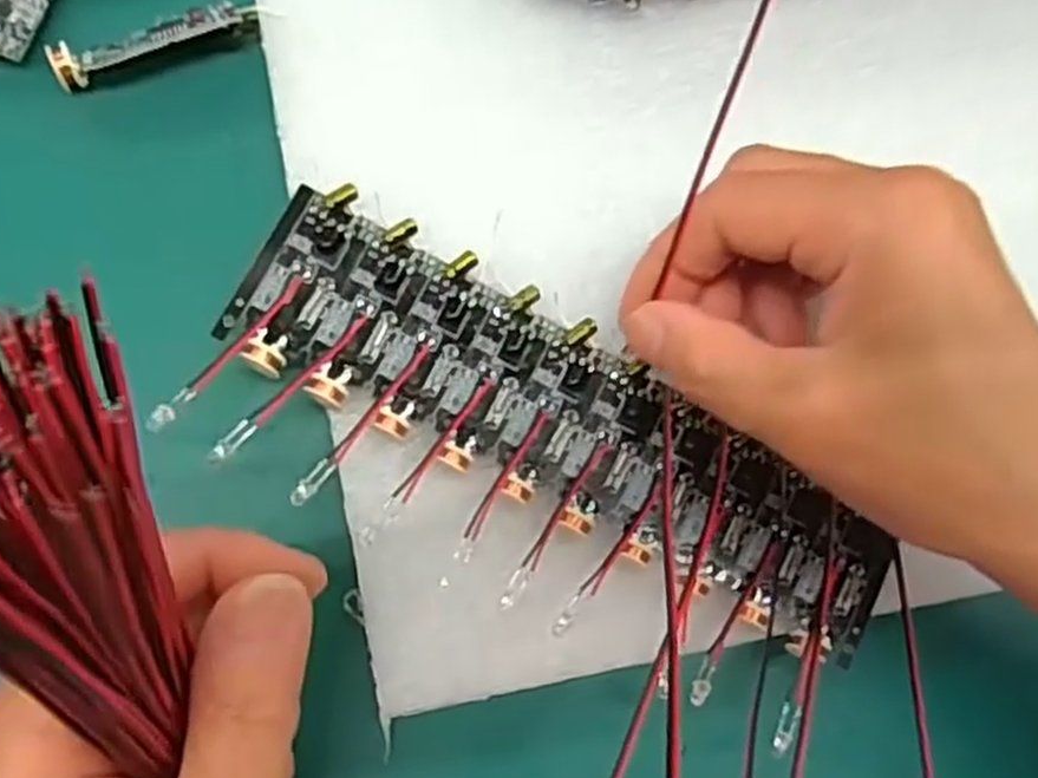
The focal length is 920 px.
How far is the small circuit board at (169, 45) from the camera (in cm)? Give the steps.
Edges: (49, 67), (272, 14)
True size ≈ 5.3 cm
Size in the image = √((272 − 49)² + (67 − 14)²) = 229 px
Depth = focal length × true size / size in the image = 920 × 5.3 / 229 = 21.3 cm
